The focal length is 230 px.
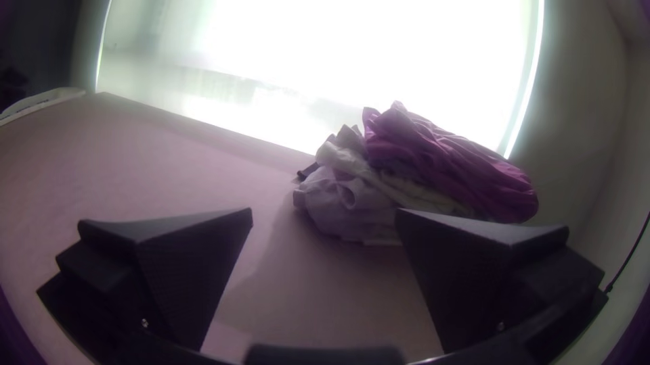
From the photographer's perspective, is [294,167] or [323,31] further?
[323,31]

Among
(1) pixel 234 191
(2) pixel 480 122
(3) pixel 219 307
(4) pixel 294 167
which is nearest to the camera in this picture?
(3) pixel 219 307

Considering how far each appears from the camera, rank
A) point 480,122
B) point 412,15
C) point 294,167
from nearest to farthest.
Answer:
point 294,167 < point 412,15 < point 480,122

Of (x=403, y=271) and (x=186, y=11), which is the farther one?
(x=186, y=11)

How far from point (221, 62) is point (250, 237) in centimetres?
61.0

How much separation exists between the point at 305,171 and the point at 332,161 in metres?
0.153

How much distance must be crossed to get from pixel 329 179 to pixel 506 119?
2.186 feet

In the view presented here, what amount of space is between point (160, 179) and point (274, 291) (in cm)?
25.2

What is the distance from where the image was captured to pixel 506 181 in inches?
10.51

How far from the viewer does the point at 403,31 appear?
56.9 cm

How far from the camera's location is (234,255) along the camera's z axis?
8.8 centimetres

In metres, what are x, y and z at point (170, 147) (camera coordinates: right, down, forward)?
(-0.314, -0.015, 0.397)

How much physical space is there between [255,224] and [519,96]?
0.845 meters

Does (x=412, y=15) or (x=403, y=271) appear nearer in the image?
(x=403, y=271)

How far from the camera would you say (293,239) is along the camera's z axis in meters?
0.281

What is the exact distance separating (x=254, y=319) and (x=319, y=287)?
0.081 meters

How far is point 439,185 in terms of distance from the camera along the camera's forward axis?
11.38 inches

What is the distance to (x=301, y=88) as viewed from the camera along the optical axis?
25.85 inches

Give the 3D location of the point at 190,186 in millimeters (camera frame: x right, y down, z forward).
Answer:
(-208, 49, 313)

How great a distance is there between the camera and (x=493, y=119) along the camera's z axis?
604 mm

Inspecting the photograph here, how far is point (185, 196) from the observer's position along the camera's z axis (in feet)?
0.945

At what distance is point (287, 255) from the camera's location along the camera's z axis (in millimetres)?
253

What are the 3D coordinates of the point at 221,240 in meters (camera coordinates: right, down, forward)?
(-0.038, 0.032, 0.075)
